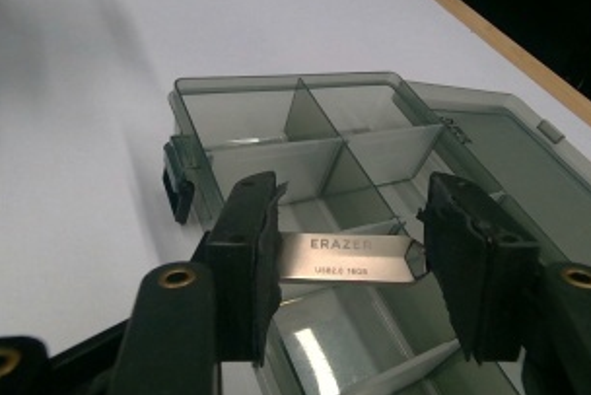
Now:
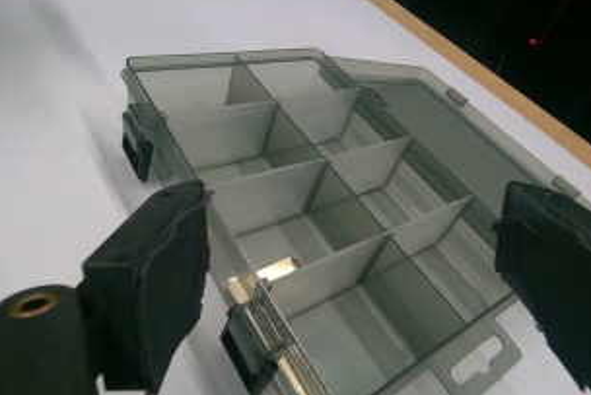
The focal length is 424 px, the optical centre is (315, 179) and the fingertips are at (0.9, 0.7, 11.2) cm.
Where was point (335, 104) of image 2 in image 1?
[411, 142]
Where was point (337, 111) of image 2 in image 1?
[412, 150]
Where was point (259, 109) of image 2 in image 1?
[322, 148]
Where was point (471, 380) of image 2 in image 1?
out of view
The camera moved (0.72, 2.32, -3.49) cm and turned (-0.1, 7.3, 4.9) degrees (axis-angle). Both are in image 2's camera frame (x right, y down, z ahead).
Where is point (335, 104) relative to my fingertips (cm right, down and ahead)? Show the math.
Same point in image 1: (411, 142)
Lens distortion: small
With the camera's turn undone = (411, 142) rotated by (0.1, -7.3, -4.9) degrees = (352, 136)
Shift in y = 136 - 104 = 32 px
Pixels from centre = 136 - 179 = -43 px
Depth = (focal length · move down - pixels from centre · move ahead) / shift = (424 · 2.32 - (-43) · (-3.49)) / 32 = (983.68 - 150.07) / 32 = 833.61 / 32 = 26.1 cm
Right of the camera = (x - centre x) · depth / focal length = (335 - 315) · 26.1 / 424 = 1.2 cm
Down from the camera = (y - centre y) · depth / focal length = (104 - 179) · 26.1 / 424 = -4.6 cm
Offset = (right, down, depth) - fingertips = (1.2, -4.6, 26.1) - (0.9, 0.7, 11.2) = (0.3, -5.3, 14.9) cm
Between the fingers? no
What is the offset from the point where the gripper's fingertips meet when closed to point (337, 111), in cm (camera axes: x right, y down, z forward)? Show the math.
Same point in image 1: (412, 150)
Lens distortion: small
With the camera's turn undone = (412, 150) rotated by (0.1, -7.3, -4.9) degrees = (354, 144)
Shift in y = 144 - 111 = 33 px
Pixels from centre = 144 - 179 = -35 px
Depth = (focal length · move down - pixels from centre · move ahead) / shift = (424 · 2.32 - (-35) · (-3.49)) / 33 = (983.68 - 122.15) / 33 = 861.53 / 33 = 26.1 cm
Right of the camera = (x - centre x) · depth / focal length = (337 - 315) · 26.1 / 424 = 1.4 cm
Down from the camera = (y - centre y) · depth / focal length = (111 - 179) · 26.1 / 424 = -4.2 cm
Offset = (right, down, depth) - fingertips = (1.4, -4.2, 26.1) - (0.9, 0.7, 11.2) = (0.5, -4.9, 14.9) cm
Between the fingers? no
